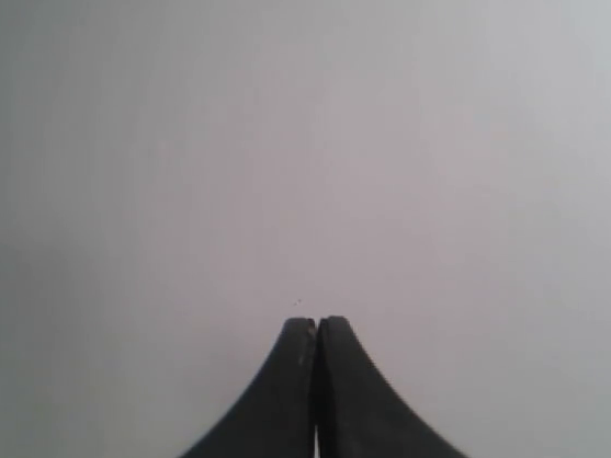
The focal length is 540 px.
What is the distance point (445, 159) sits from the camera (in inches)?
25.83

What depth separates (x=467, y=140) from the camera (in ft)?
2.128

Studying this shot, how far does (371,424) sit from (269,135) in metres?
0.636

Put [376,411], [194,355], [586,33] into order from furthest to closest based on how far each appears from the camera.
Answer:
1. [194,355]
2. [586,33]
3. [376,411]

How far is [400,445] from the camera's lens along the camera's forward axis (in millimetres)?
71

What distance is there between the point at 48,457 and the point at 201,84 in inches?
21.58

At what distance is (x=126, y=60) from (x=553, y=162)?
0.549 metres

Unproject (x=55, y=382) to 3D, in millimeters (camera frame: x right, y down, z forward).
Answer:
(-342, 210, 761)

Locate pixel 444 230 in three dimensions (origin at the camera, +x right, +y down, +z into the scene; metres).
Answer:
(0.172, 0.002, 0.666)

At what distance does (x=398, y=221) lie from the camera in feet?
2.217

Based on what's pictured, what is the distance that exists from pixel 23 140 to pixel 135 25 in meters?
0.220

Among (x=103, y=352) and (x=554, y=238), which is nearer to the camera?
(x=554, y=238)

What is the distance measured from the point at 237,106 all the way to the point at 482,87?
304 millimetres

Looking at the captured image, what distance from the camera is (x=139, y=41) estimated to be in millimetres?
702

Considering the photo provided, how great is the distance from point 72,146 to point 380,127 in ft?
1.348

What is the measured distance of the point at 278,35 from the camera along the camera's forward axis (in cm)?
67.3

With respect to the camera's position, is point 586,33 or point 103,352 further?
point 103,352

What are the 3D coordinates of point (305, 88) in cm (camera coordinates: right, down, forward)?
(0.0, -17.9, 67.8)

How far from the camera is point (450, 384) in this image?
671mm

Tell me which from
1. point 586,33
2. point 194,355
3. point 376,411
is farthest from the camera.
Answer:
point 194,355

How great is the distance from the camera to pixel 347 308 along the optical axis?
0.696 m

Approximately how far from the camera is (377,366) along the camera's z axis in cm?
68.3
